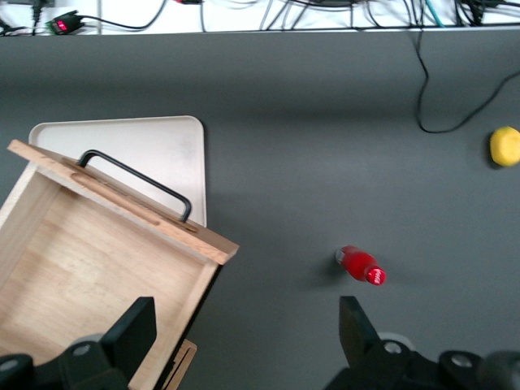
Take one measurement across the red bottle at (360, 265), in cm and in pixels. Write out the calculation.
Physical span: about 4.6 cm
Edge pixels: (351, 275), (370, 256)
Span in the image = sqrt((370 - 351)^2 + (275 - 256)^2) = 27 px
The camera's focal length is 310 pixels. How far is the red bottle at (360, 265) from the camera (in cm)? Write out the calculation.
Depth = focal length * physical span / span in the image = 310 * 4.6 / 27 = 52.8 cm
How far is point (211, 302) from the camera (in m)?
0.67
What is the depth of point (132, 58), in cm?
68.4
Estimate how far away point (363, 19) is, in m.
0.69
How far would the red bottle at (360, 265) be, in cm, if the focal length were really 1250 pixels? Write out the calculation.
Depth = focal length * physical span / span in the image = 1250 * 4.6 / 27 = 213.0 cm
